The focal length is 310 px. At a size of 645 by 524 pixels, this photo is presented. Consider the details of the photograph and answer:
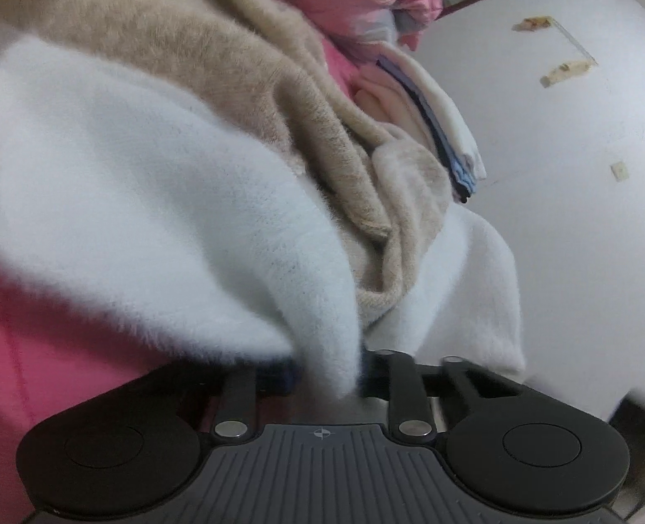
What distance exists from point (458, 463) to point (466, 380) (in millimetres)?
36

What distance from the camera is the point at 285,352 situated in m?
0.099

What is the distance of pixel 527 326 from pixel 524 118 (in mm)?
907

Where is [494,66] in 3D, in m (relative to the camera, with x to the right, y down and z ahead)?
(0.837, -0.959, 1.130)

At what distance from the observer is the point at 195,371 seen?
84 mm

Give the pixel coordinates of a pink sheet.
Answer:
[38, 346]

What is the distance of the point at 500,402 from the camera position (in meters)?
0.064

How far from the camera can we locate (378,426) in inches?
2.46

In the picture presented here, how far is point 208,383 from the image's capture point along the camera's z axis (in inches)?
3.15

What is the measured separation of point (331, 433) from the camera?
2.38 inches

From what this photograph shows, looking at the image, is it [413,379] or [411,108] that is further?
[411,108]

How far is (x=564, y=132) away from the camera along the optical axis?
962mm

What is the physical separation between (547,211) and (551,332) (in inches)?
19.58

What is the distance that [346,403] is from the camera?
0.098 m

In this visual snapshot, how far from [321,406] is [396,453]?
0.163 ft

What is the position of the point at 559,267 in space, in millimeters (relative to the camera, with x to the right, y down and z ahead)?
(966, 13, 1002)

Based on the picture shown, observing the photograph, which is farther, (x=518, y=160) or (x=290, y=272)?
(x=518, y=160)

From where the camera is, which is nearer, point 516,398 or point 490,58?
point 516,398
